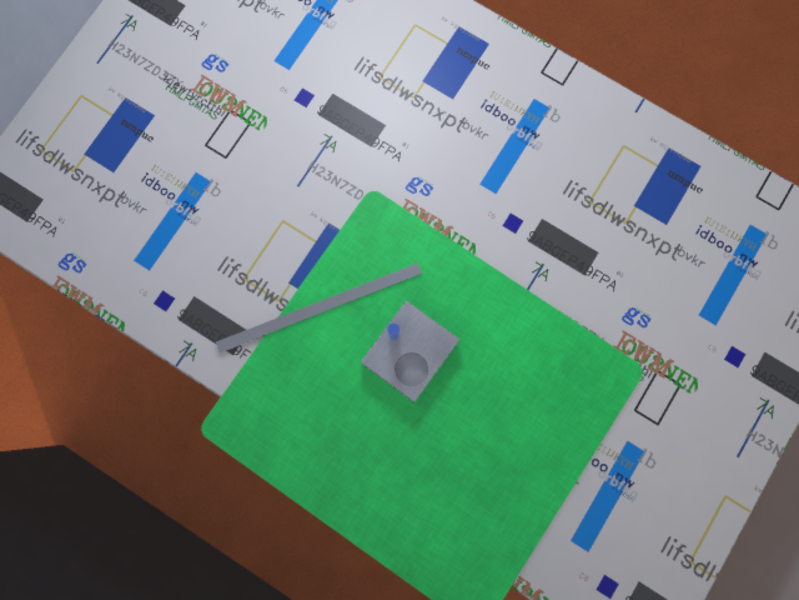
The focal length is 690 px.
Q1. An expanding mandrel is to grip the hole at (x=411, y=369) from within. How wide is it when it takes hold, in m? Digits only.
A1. 0.04

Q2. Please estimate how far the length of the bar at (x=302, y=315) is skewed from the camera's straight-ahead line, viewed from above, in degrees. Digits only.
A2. 69

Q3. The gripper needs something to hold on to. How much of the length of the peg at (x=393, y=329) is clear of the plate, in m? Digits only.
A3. 0.05

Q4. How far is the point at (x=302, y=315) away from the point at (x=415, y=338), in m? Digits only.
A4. 0.13

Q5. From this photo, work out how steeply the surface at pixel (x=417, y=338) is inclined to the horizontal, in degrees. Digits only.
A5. 0

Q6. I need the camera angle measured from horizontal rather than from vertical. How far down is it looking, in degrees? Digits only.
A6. 81

